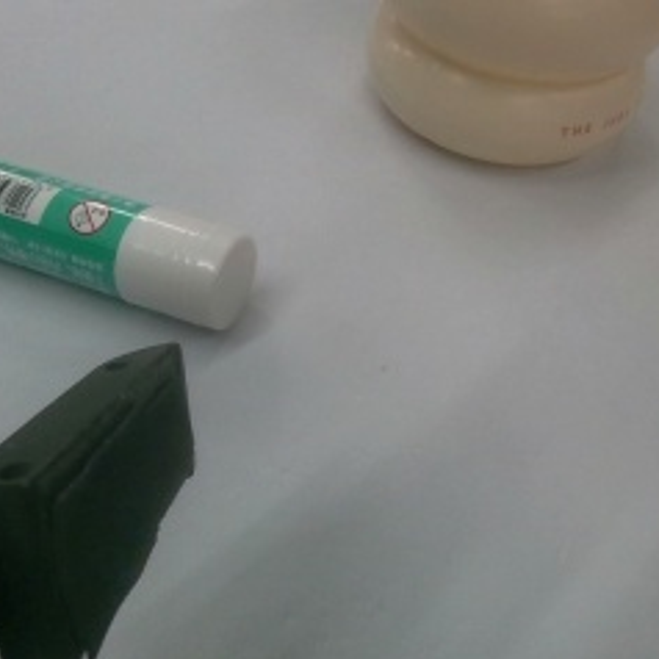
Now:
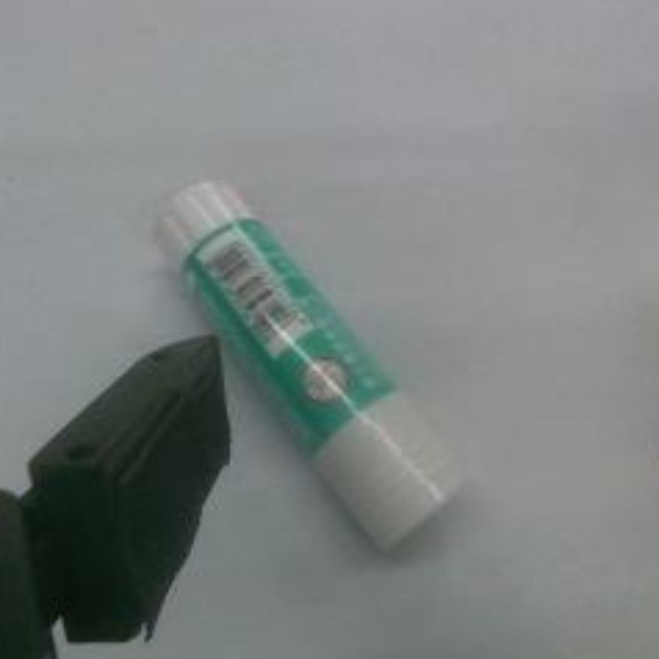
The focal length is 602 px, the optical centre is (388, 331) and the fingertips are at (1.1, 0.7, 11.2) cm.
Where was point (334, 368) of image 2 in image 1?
[94, 205]
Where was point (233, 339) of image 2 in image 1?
out of view
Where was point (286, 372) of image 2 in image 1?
[53, 228]
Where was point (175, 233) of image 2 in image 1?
out of view
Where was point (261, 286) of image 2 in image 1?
out of view
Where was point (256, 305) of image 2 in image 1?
[0, 195]
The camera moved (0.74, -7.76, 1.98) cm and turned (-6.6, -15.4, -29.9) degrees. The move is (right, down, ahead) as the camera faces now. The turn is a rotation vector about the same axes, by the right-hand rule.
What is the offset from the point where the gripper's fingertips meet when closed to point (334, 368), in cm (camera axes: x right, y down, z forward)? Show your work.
In image 1: (94, 205)
Lens distortion: small
Without the rotation = (94, 205) rotated by (6.6, 15.4, 29.9) degrees = (374, 58)
Parallax in y = 58 − 368 = -310 px
Pixels from centre = 58 − 331 = -273 px
Depth = (focal length × move down − pixels from centre × move ahead) ÷ parallax = (602 × (-7.76) − (-273) × 1.98) ÷ (-310) = (-4671.52 − (-540.54)) ÷ (-310) = -4130.98 ÷ (-310) = 13.3 cm
Right of the camera = (x − centre x) × depth ÷ focal length = (334 − 388) × 13.3 ÷ 602 = -1.2 cm
Down from the camera = (y − centre y) × depth ÷ focal length = (368 − 331) × 13.3 ÷ 602 = 0.8 cm
From the fingertips = (right, down, depth) − fingertips = (-1.2, 0.8, 13.3) − (1.1, 0.7, 11.2) = (-2.3, 0.1, 2.1) cm
Between the fingers? no
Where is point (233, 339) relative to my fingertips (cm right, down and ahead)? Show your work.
In image 1: out of view, so can't triangulate
Estimated depth ≈ 14.0 cm
Right of the camera = (x − centre x) × depth ÷ focal length = (233 − 388) × 14.0 ÷ 602 = -3.6 cm
Down from the camera = (y − centre y) × depth ÷ focal length = (339 − 331) × 14.0 ÷ 602 = 0.2 cm
From the fingertips = (right, down, depth) − fingertips = (-3.6, 0.2, 14.0) − (1.1, 0.7, 11.2) = (-4.7, -0.5, 2.8) cm
Between the fingers? no
